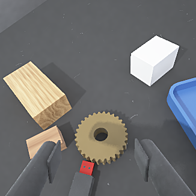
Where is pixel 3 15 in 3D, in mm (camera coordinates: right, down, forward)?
(-1057, -921, 1869)

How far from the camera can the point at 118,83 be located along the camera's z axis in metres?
0.224

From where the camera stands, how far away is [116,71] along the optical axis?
0.780 feet

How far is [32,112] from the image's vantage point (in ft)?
0.582

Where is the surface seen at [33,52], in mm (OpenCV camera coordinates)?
(-113, -80, 293)

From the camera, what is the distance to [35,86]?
0.200 m

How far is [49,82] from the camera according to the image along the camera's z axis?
200 mm

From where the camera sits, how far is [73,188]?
0.146 metres

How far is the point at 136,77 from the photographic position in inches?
8.87

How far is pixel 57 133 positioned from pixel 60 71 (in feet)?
0.374

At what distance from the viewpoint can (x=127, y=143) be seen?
172mm

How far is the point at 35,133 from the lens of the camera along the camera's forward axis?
0.195 metres

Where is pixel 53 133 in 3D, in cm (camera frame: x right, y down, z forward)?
(-4.8, 3.7, 17.4)
